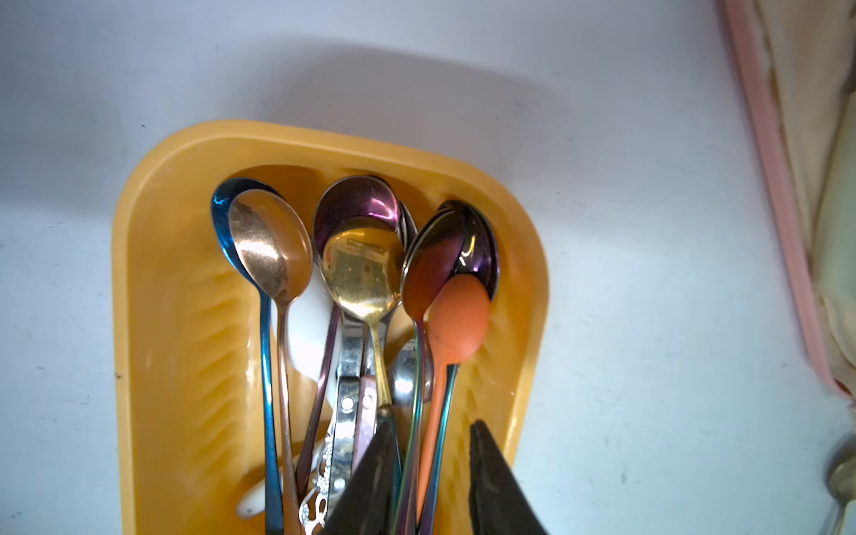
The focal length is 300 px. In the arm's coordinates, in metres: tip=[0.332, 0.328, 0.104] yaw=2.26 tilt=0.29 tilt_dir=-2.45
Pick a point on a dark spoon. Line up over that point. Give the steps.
Dark spoon: at (477, 240)
Going straight down, the gripper lands at: (427, 357)
Error right in the image ≈ 0.021 m
Error up in the image ≈ 0.054 m
Image right, in the arm's axes = (cos(yaw), sin(yaw)) = (cos(2.26), sin(2.26)) = (-0.636, 0.772)
Image up, in the arm's axes = (-sin(yaw), cos(yaw)) = (-0.772, -0.636)
Move = error right * image right + error up * image up = 0.021 * (-0.636, 0.772) + 0.054 * (-0.772, -0.636) = (-0.055, -0.018) m
New position = tip + move = (0.332, 0.328) + (-0.055, -0.018) = (0.277, 0.310) m
Length of the move = sqrt((-0.055)^2 + (-0.018)^2) = 0.058 m
Already lined up (within 0.02 m)? 0.058 >= 0.02, so no
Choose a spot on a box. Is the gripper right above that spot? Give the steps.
Box: at (139, 278)
Going straight down, the gripper lands at: (427, 357)
Error right in the image ≈ -0.106 m
Error up in the image ≈ 0.042 m
Image right, in the arm's axes = (cos(yaw), sin(yaw)) = (cos(2.26), sin(2.26)) = (-0.636, 0.772)
Image up, in the arm's axes = (-sin(yaw), cos(yaw)) = (-0.772, -0.636)
Move = error right * image right + error up * image up = -0.106 * (-0.636, 0.772) + 0.042 * (-0.772, -0.636) = (0.035, -0.109) m
New position = tip + move = (0.332, 0.328) + (0.035, -0.109) = (0.367, 0.219) m
Length of the move = sqrt(0.035^2 + (-0.109)^2) = 0.114 m
Lined up (within 0.02 m)? 0.114 >= 0.02, so no
